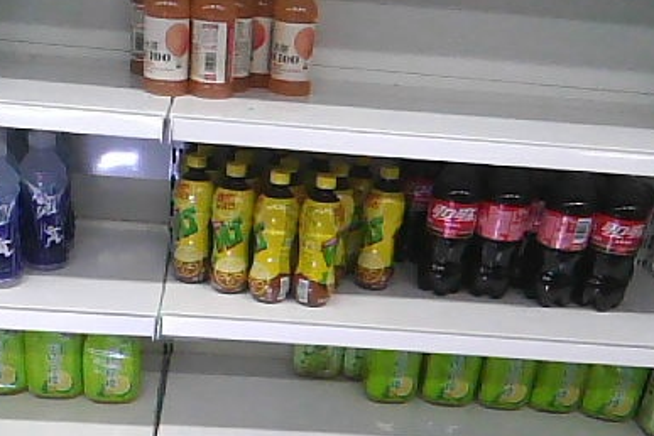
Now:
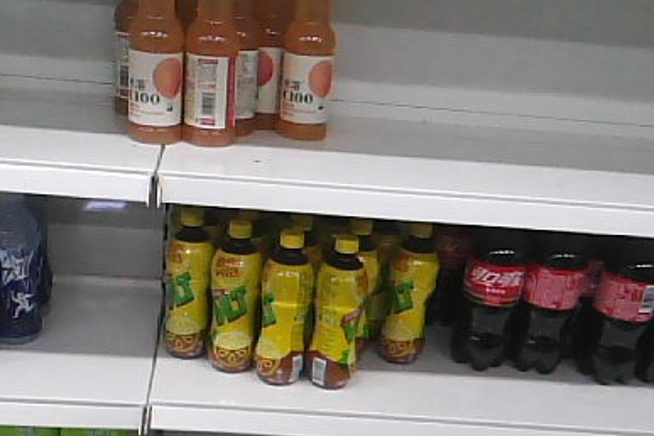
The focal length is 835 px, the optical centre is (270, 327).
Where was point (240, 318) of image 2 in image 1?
[237, 246]
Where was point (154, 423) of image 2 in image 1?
[165, 329]
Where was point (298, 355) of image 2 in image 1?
[285, 277]
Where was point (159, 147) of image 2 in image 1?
[170, 98]
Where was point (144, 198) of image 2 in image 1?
[158, 136]
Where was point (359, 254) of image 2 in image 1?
[336, 190]
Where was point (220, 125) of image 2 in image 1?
[220, 80]
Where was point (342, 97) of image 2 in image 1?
[323, 62]
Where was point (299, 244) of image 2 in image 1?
[286, 181]
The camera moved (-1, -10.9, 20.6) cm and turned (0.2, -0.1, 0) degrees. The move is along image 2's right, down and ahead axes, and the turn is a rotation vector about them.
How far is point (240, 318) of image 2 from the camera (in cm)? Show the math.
Same point in image 1: (237, 246)
Lens distortion: small
With the camera's turn undone = (237, 246) rotated by (-0.2, 0.1, 0) degrees = (238, 249)
Disparity in y = 249 - 318 = -69 px
Pixels from centre = 249 - 327 = -78 px
Depth = (focal length × move down - pixels from centre × move ahead) / disparity = (835 × (-10.9) - (-78) × 20.6) / (-69) = (-9101.5 - (-1606.8)) / (-69) = -7494.7 / (-69) = 108.6 cm
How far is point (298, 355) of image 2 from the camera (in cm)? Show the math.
Same point in image 1: (285, 277)
Lens distortion: small
With the camera's turn undone = (285, 277) rotated by (-0.2, 0.1, 0) degrees = (286, 280)
Disparity in y = 280 - 355 = -75 px
Pixels from centre = 280 - 327 = -47 px
Depth = (focal length × move down - pixels from centre × move ahead) / disparity = (835 × (-10.9) - (-47) × 20.6) / (-75) = (-9101.5 - (-968.2)) / (-75) = -8133.3 / (-75) = 108.4 cm
